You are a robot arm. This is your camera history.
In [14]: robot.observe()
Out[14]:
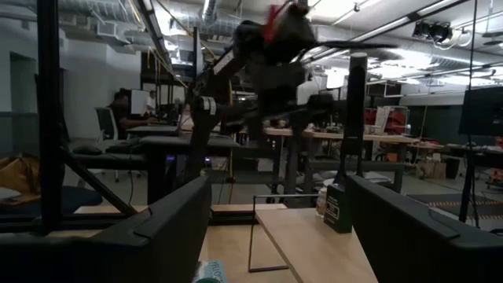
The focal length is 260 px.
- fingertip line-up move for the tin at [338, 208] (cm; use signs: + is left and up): (-15, -23)
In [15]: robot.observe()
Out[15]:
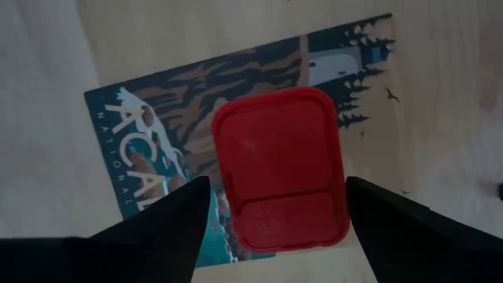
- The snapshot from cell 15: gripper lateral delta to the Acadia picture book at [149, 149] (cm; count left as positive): +9
